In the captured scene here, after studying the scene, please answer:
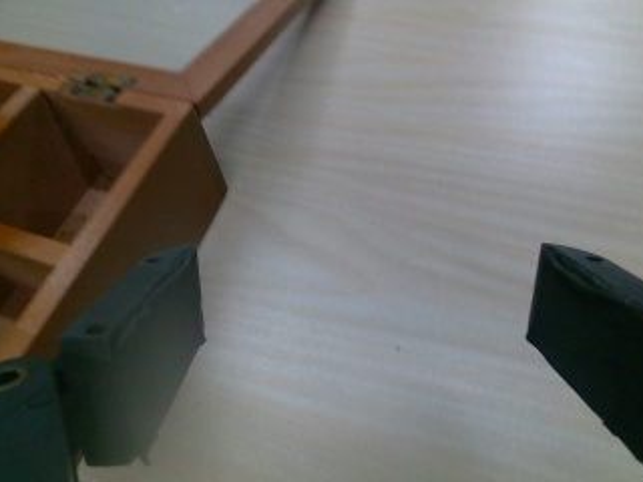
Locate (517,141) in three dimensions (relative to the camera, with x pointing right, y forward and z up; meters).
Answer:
(0.091, 0.201, 0.046)

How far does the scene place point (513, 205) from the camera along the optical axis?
0.603ft

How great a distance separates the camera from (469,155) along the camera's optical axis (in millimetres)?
199

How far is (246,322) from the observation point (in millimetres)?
167

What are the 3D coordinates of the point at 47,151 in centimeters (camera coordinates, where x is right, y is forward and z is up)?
(-11.1, 17.8, 3.6)

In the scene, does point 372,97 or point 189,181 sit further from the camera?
point 372,97

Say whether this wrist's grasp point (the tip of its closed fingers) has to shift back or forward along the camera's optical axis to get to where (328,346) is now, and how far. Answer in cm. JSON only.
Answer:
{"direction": "forward", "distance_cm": 4.7}

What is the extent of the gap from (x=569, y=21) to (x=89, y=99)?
0.822 ft

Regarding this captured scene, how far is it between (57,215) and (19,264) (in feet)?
0.16

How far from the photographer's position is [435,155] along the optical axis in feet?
0.66

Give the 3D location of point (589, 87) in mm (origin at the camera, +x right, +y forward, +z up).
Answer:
(135, 216, 77)

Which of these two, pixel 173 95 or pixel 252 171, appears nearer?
pixel 173 95

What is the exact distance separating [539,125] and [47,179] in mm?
220

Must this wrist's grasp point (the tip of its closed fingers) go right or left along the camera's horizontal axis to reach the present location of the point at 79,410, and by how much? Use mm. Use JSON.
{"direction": "left", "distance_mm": 44}

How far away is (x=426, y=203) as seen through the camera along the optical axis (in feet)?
0.61

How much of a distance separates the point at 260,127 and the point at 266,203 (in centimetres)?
4.7

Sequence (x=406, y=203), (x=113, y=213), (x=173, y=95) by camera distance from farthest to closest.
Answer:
(x=406, y=203)
(x=173, y=95)
(x=113, y=213)

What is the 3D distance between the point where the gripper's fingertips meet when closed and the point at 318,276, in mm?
64

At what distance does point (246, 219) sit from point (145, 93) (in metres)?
0.06

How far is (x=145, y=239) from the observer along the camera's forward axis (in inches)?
6.10

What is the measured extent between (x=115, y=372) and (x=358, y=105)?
0.615 ft

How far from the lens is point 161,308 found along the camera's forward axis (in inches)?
2.97

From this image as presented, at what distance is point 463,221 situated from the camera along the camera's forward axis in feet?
0.60

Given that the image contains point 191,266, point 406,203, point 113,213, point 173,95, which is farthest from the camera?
point 406,203

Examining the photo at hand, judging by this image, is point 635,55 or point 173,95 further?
point 635,55

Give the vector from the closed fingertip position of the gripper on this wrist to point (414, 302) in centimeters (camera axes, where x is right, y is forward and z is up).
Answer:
(2.5, 5.3, -1.7)

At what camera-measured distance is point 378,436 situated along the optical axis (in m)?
0.14
